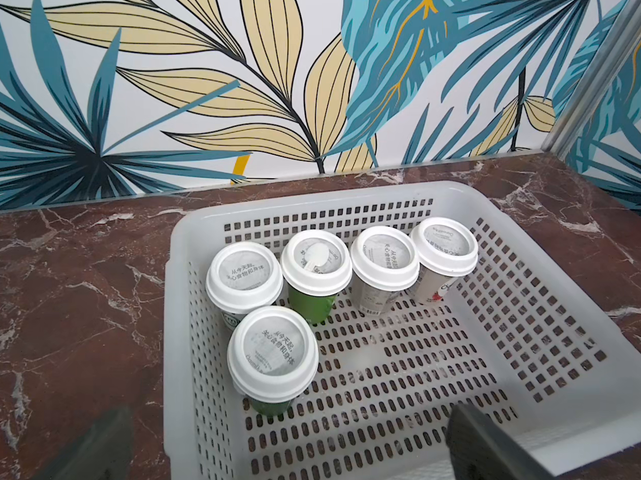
Operator: To keep clear of the yogurt cup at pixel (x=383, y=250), should the operator jog the gripper to the left or right, as seen in the camera image?
A) left
B) right
Robot: A) left
Operator: To push the pale grey-white perforated plastic basket at pixel (x=516, y=348) off the farther of the photo's left and right edges, which side of it do I poke, left or right?
A) right
B) left
Robot: A) right
Operator: Would an arrow drawn from the gripper pointing away from the yogurt cup aim to the left or right?
A) left
B) right
Robot: A) left
